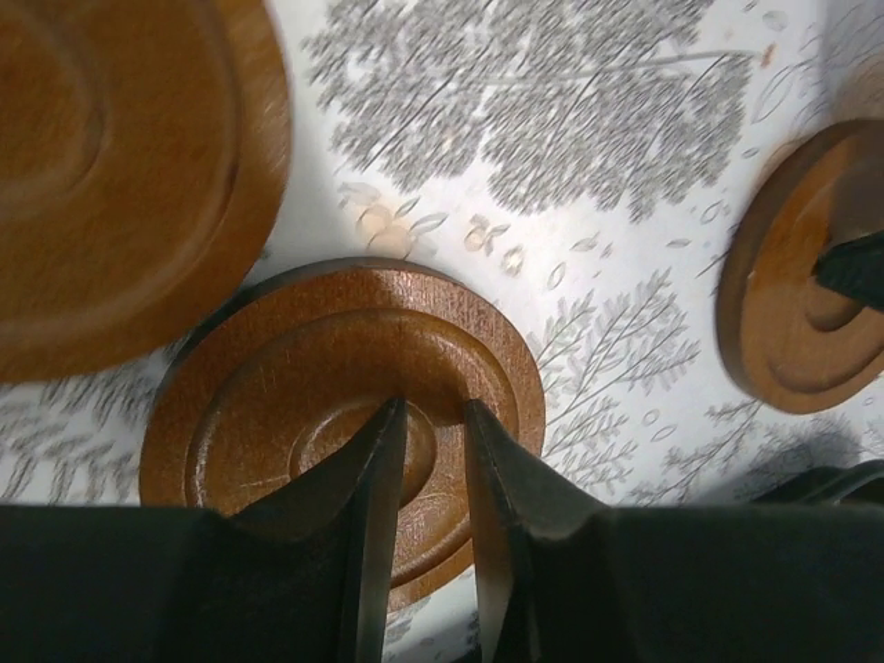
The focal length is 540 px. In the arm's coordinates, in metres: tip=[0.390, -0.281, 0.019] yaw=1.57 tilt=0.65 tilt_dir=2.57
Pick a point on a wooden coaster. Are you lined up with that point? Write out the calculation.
Wooden coaster: pixel (274, 387)
Going straight down, the gripper lands at: (431, 406)
Gap right in the picture ≈ -0.041 m
Gap up in the picture ≈ 0.014 m
Picture right, in the arm's axes = (cos(yaw), sin(yaw)) = (cos(1.57), sin(1.57)) = (0.001, 1.000)
Picture up, in the arm's axes = (-sin(yaw), cos(yaw)) = (-1.000, 0.001)
Move = gap right · picture right + gap up · picture up = -0.041 · (0.001, 1.000) + 0.014 · (-1.000, 0.001) = (-0.014, -0.041) m
New position = tip + move = (0.390, -0.281) + (-0.014, -0.041) = (0.376, -0.322) m
Distance to move = √((-0.014)² + (-0.041)²) = 0.043 m
Lined up (within 0.02 m)? 0.043 ≥ 0.02, so no
